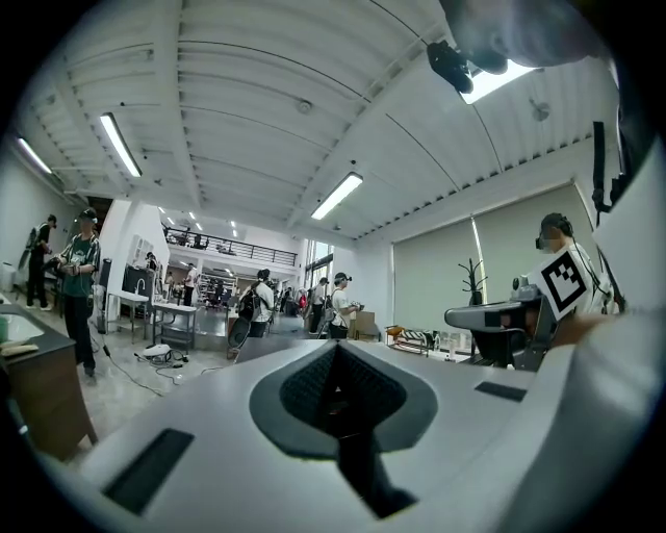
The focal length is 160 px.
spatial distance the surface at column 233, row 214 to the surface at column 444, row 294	4.21 m
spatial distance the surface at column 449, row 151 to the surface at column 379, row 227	2.14 m
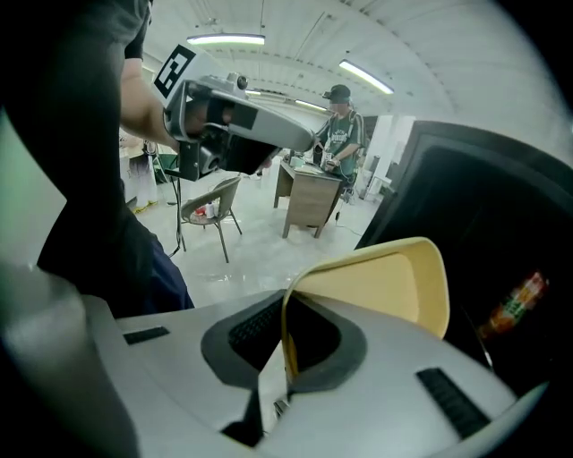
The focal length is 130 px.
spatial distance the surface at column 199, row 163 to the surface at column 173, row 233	1.62 m
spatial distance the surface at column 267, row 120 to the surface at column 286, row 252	1.32 m
